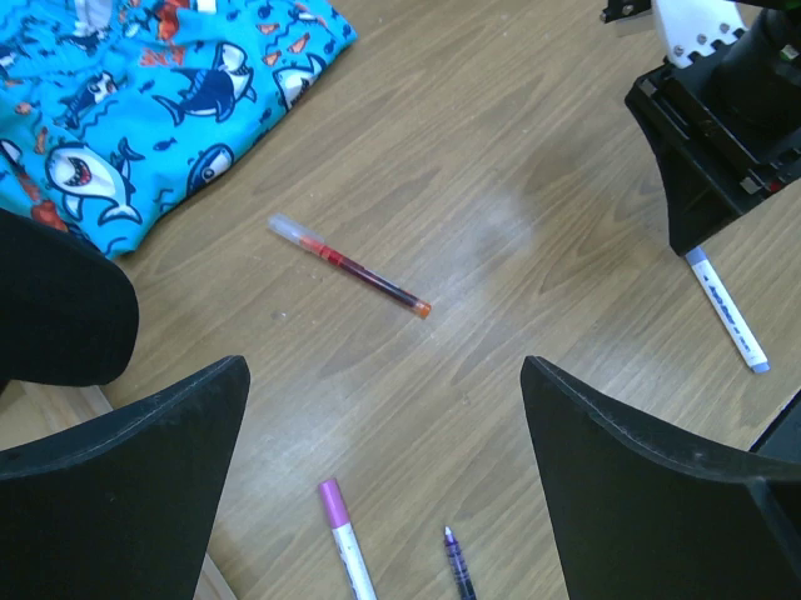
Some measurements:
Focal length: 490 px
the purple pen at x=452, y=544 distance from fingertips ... 0.223 m.
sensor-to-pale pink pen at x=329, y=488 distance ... 0.327 m.
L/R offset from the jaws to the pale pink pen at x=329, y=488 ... 0.043 m to the left.
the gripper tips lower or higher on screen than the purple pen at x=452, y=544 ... Higher.
